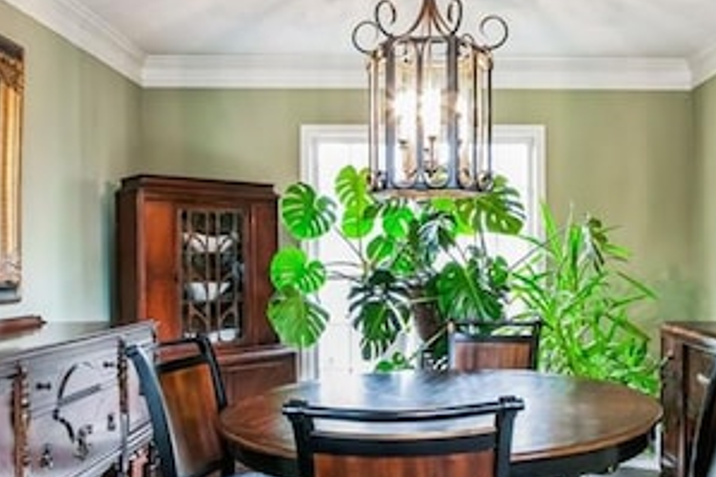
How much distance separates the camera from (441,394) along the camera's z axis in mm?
2616

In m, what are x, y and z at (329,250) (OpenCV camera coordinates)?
(-0.16, 0.08, 5.28)

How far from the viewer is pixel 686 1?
3.72m

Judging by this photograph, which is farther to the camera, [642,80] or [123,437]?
[642,80]

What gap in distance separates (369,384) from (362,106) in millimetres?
2652

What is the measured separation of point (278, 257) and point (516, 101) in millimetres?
1764

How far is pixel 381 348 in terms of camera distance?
461 cm

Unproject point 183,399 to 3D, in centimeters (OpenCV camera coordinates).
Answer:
(-54, 51, 272)

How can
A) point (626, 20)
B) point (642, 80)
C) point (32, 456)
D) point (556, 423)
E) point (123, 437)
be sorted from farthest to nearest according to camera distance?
1. point (642, 80)
2. point (626, 20)
3. point (123, 437)
4. point (32, 456)
5. point (556, 423)

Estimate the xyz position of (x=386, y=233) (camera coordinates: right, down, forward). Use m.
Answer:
(0.18, -0.03, 4.59)

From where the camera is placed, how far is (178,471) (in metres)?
2.54

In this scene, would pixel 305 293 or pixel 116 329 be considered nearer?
pixel 116 329

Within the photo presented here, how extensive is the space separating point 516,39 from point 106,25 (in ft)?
7.01

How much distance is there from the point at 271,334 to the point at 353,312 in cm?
51

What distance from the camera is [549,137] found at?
16.5ft

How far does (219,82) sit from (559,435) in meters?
3.74

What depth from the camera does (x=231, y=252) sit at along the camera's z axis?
4.72 meters

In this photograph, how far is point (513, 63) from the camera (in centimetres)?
497

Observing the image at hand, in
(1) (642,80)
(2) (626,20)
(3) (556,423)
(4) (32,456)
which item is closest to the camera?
(3) (556,423)

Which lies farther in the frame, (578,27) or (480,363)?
(578,27)

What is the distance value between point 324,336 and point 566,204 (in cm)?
176

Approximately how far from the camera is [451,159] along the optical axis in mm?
2376

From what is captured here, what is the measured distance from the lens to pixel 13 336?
124 inches
